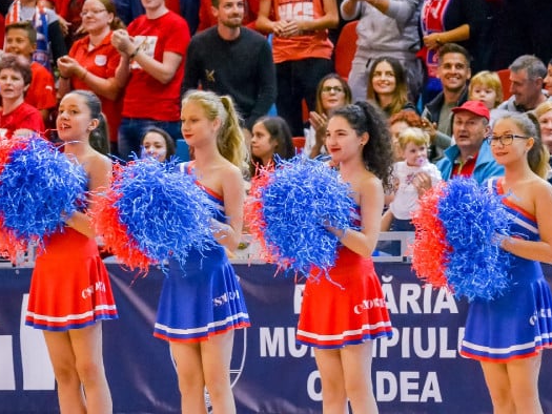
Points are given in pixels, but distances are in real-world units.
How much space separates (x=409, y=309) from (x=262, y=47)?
5181 mm

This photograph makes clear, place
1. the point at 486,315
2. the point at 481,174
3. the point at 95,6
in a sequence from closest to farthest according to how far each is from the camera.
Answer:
the point at 486,315 → the point at 481,174 → the point at 95,6

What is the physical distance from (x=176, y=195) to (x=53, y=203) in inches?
30.2

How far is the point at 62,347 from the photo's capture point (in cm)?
1442

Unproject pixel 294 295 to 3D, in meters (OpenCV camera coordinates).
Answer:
(0.11, 0.52, 17.28)

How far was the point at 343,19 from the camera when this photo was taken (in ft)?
76.8

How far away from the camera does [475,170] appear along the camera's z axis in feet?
57.6

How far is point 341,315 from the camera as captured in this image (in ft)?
45.0

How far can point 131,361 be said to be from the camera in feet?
59.6

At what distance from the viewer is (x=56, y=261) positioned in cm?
1444

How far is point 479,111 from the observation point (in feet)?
57.3

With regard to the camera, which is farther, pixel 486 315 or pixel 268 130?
pixel 268 130

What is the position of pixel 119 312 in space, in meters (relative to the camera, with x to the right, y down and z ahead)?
(-0.97, 0.65, 18.22)

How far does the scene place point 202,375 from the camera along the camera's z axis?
14.2 meters

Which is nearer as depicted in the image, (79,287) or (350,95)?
(79,287)

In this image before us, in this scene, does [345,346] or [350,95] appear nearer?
[345,346]

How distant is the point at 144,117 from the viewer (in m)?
22.3

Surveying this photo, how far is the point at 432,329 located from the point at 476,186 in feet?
11.5

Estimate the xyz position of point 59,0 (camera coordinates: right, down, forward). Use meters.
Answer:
(-1.89, -1.80, 25.79)

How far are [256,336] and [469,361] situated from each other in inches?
60.3

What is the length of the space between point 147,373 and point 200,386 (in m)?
3.90

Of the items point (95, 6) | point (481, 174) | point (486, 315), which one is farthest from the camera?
point (95, 6)

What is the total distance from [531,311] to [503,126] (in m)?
0.86
